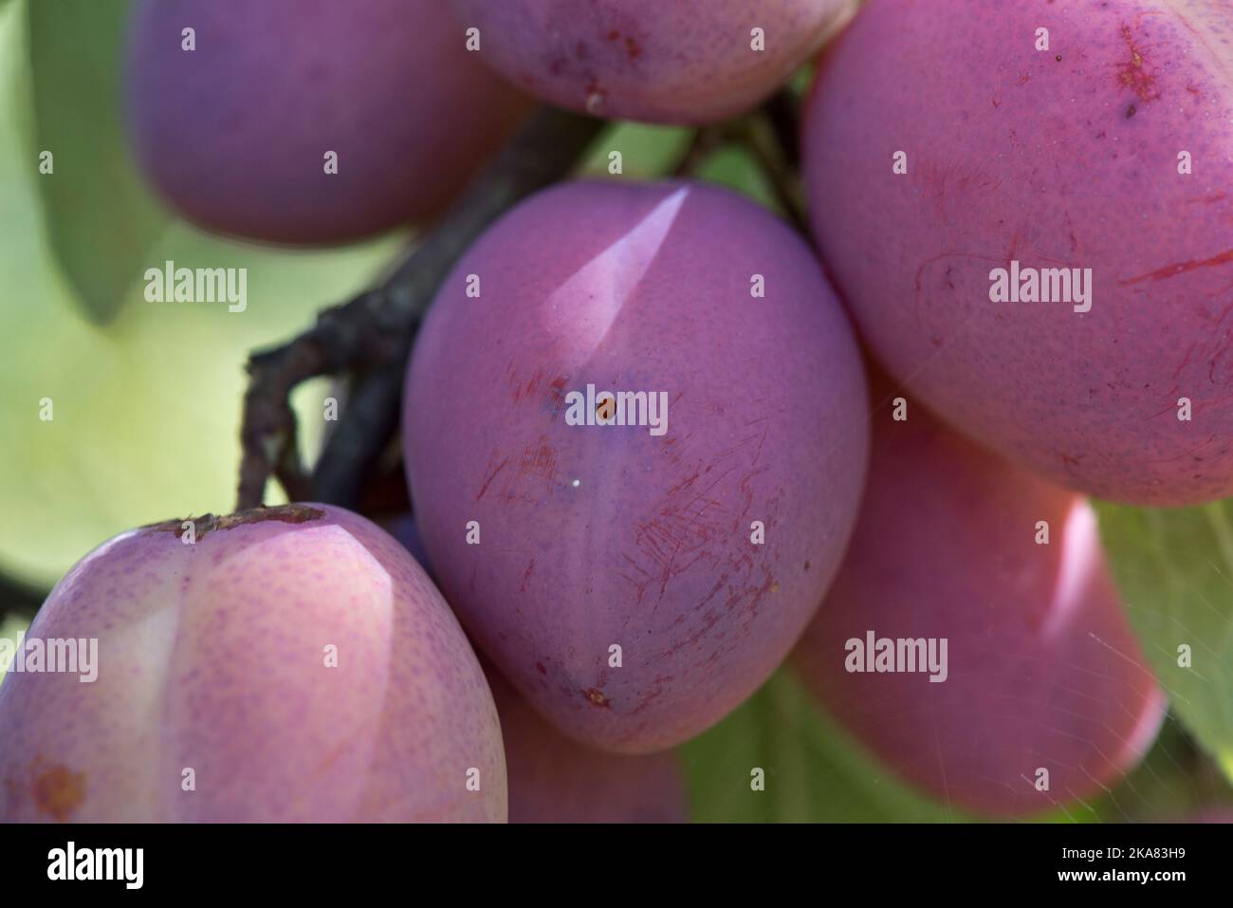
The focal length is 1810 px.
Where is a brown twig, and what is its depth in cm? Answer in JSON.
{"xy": [382, 329], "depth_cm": 17.1}
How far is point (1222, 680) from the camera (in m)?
0.166
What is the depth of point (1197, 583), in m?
0.168
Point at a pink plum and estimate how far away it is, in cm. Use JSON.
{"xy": [650, 493], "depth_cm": 14.4}
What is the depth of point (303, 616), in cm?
13.7
